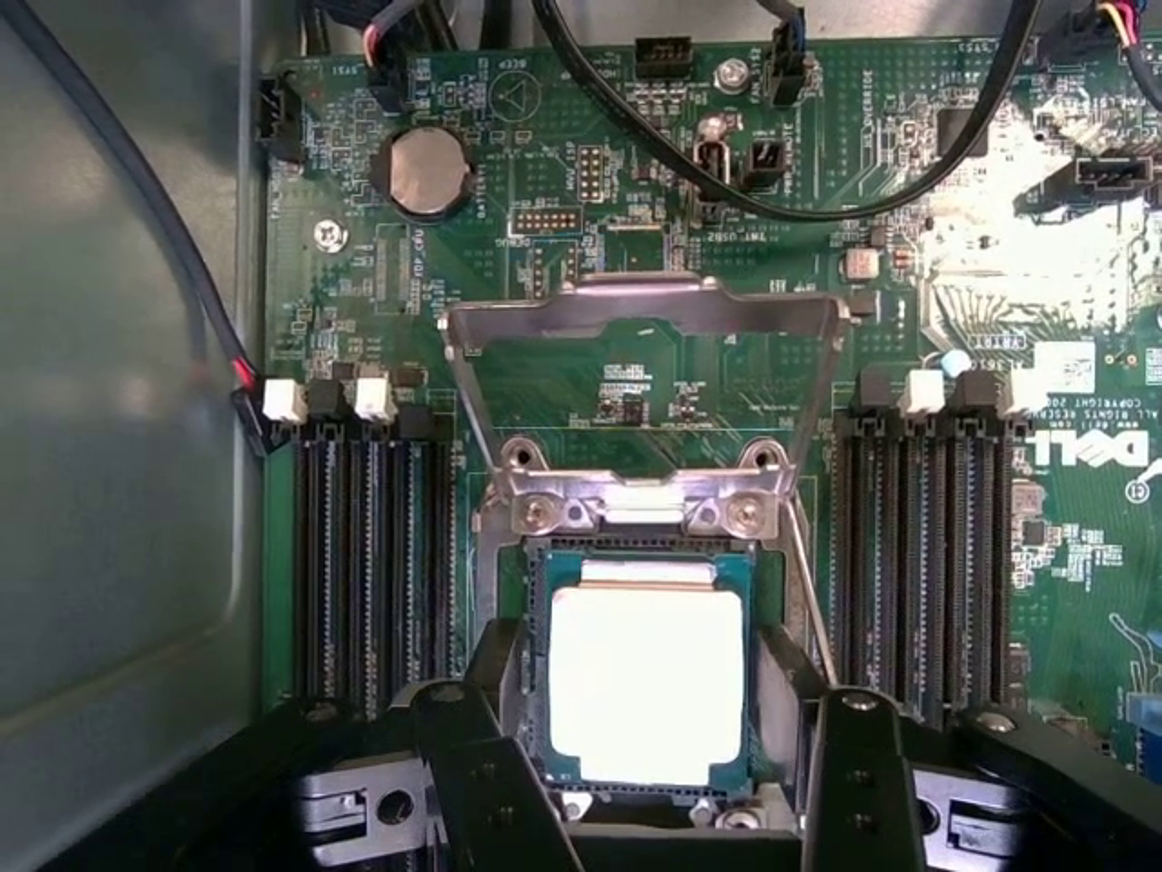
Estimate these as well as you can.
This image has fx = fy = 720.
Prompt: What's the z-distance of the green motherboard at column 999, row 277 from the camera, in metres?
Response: It's roughly 0.159 metres from the lens.

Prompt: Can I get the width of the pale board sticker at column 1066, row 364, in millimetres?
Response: Close to 13 millimetres.

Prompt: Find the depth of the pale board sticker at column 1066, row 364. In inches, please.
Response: The camera is 6.2 inches from the pale board sticker at column 1066, row 364.

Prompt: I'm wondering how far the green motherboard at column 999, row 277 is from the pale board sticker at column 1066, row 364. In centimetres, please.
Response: Approximately 2.4 centimetres.

